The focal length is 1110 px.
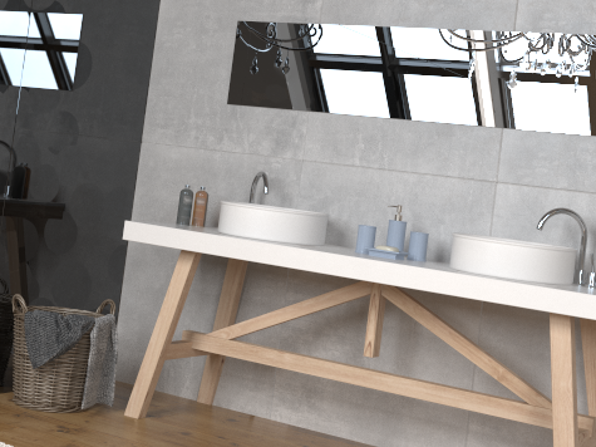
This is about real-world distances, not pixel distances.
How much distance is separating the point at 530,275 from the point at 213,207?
165 centimetres

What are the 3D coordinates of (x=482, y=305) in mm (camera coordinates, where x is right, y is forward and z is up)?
(710, 4349, -313)

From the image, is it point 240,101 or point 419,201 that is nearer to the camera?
point 419,201

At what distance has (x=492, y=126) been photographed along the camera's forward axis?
4340 millimetres

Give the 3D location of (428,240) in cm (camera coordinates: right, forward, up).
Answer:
(52, 446, -6)

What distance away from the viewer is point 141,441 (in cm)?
411

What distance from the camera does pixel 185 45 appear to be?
200 inches

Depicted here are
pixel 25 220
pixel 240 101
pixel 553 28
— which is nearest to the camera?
pixel 553 28

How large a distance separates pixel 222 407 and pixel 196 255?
81 centimetres

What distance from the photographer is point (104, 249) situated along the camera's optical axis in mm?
5045

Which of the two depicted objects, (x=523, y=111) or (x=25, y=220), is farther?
(x=25, y=220)

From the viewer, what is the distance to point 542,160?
167 inches

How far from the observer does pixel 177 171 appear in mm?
5063

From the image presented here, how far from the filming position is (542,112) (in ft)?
13.9

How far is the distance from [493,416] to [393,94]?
1.32m

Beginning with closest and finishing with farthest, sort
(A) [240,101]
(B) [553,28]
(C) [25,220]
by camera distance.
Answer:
(B) [553,28] → (C) [25,220] → (A) [240,101]

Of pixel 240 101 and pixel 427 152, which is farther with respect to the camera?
pixel 240 101

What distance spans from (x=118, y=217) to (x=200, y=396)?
89 cm

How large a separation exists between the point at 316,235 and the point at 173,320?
26.1 inches

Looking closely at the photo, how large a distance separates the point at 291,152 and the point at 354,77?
1.41 feet

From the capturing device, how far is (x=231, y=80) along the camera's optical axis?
16.2 ft

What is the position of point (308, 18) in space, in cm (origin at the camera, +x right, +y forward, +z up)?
(4, 476, 89)

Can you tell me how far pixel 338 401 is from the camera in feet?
15.2
